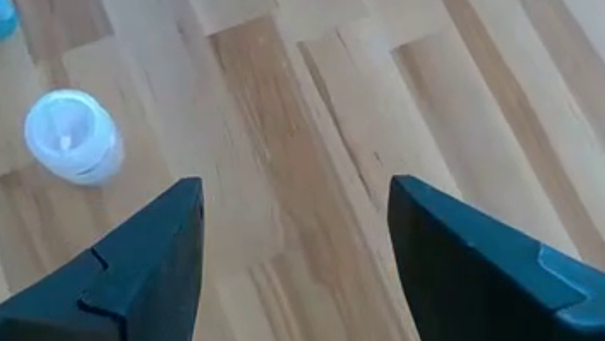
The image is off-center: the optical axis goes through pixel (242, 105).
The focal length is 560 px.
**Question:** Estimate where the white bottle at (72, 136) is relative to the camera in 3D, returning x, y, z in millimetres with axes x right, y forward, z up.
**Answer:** (-71, 219, -13)

